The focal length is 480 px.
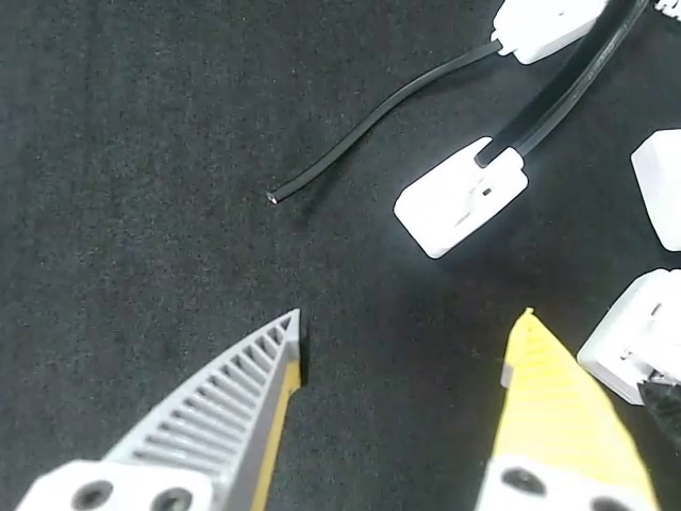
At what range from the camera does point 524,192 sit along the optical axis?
200 millimetres

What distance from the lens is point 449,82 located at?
0.682ft

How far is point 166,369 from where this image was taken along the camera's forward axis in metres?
0.184

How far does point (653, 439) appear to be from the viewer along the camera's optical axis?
18.3 cm

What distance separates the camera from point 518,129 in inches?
5.85

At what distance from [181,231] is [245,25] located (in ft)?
0.312

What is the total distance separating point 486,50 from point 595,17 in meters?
0.046

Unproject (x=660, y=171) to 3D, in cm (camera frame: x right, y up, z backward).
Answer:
(13.0, 3.4, -19.5)

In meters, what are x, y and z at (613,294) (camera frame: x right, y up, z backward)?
(0.110, -0.015, -0.194)

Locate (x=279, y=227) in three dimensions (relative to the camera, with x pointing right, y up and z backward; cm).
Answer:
(-2.4, 1.2, -19.5)

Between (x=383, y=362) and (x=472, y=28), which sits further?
(x=472, y=28)

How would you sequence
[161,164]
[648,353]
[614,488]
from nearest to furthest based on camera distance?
1. [614,488]
2. [648,353]
3. [161,164]

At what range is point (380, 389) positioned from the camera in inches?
7.25

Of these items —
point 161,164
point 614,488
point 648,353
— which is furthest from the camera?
point 161,164

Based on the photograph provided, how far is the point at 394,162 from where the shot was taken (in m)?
0.201

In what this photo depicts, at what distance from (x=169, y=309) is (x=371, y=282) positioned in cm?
8.0

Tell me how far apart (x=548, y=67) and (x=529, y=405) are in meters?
0.169

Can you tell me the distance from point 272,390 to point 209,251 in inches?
4.03

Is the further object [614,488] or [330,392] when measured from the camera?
[330,392]

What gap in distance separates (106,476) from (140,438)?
1.2 centimetres

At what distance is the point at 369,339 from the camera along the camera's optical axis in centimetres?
18.7

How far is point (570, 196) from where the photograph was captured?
0.201 meters

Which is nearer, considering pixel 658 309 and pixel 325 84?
pixel 658 309
